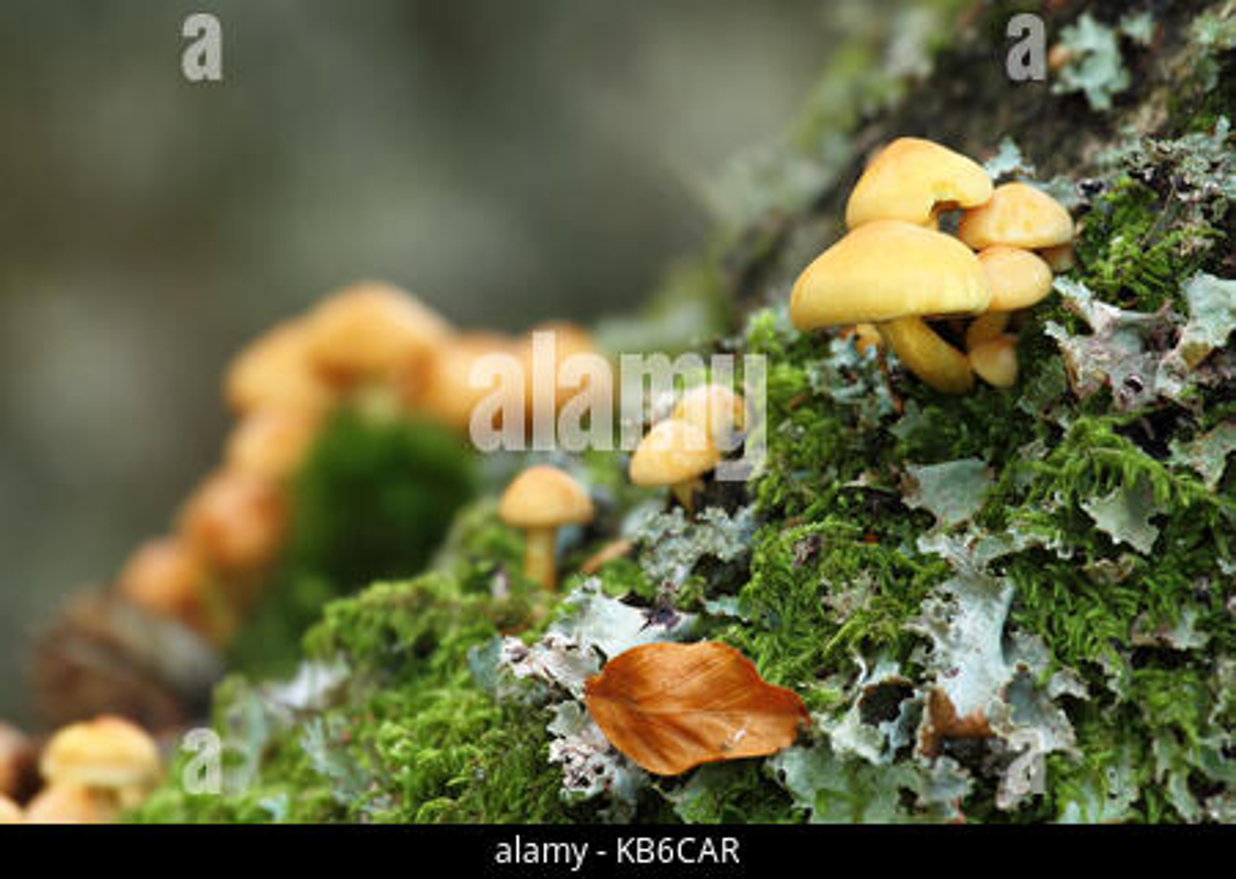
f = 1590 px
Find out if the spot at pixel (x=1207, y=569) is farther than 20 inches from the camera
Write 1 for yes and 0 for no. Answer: 0
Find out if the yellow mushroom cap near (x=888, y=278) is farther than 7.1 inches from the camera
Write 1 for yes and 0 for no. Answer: 1
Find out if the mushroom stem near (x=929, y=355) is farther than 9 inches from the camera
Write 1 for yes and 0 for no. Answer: 1
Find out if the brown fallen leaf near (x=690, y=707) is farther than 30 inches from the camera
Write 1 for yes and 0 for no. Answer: 0
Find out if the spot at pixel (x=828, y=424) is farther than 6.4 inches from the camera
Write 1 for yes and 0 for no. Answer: 1
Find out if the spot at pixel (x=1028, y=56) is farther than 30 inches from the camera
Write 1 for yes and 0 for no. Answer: 0
